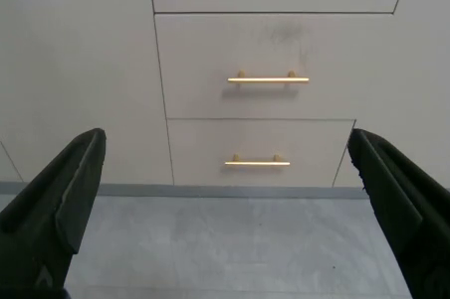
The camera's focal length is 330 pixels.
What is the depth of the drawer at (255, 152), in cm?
76.7
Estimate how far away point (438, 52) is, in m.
0.569
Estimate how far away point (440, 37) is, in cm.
55.0
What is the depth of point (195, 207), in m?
0.834
